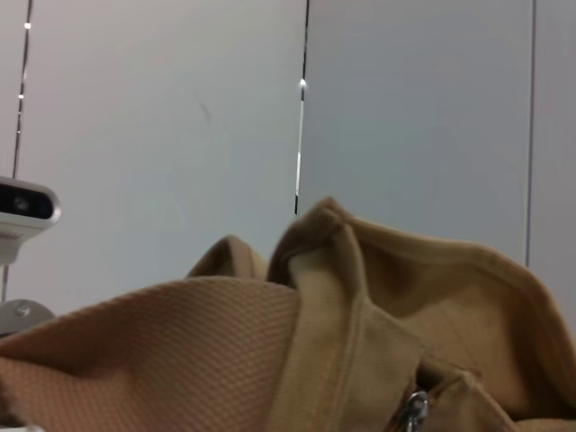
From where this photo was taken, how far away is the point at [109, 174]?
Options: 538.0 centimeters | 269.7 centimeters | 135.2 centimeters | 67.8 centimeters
67.8 centimeters
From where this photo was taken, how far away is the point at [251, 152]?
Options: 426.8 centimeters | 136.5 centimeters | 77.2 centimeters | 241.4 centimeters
77.2 centimeters
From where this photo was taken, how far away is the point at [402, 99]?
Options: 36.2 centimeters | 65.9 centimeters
65.9 centimeters
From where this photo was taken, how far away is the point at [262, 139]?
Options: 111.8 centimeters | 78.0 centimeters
78.0 centimeters
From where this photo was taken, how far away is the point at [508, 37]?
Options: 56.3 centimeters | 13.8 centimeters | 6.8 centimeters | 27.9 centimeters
56.3 centimeters
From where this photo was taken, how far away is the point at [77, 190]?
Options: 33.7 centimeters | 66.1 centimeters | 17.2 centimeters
66.1 centimeters
